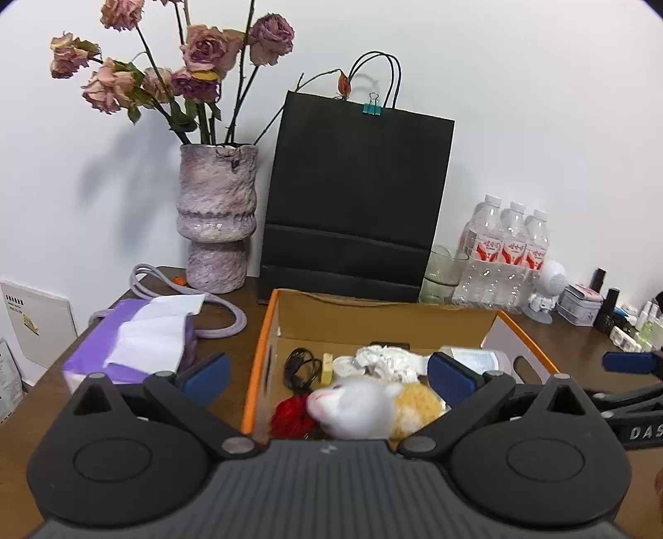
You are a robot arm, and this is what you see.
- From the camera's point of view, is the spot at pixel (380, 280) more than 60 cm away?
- No.
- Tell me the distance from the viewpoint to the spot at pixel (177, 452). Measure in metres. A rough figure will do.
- 0.05 m.
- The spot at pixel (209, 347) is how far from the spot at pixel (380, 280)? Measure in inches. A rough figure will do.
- 11 in.
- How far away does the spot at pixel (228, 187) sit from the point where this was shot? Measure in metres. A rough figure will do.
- 0.42 m.
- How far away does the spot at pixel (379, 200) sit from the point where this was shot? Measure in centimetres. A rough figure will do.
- 44 cm.
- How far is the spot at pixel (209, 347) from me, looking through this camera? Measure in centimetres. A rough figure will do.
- 37 cm.
